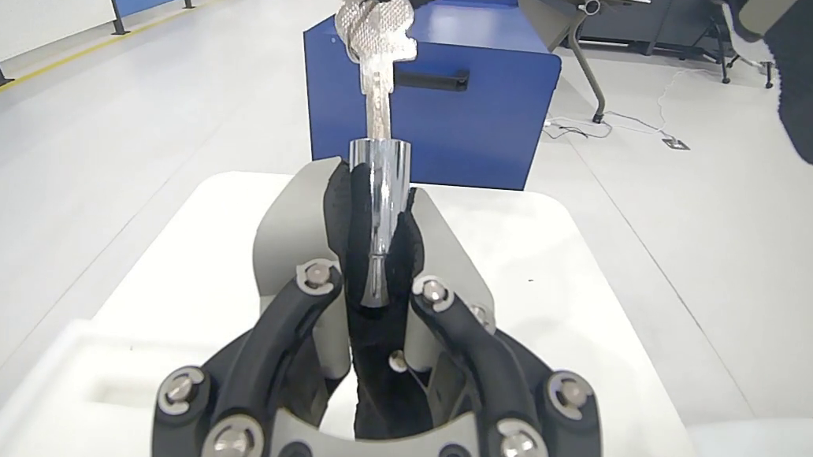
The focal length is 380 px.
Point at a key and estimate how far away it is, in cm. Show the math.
Position in the image: (376, 15)
Endpoints: (352, 60), (415, 54)
Size in the image = √((415 - 352)² + (60 - 54)²) = 63 px
Actual size ≈ 2.1 cm
Depth = focal length × actual size / size in the image = 380 × 2.1 / 63 = 12.7 cm
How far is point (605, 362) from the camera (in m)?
0.382
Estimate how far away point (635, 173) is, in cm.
196.0
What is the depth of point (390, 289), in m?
0.106
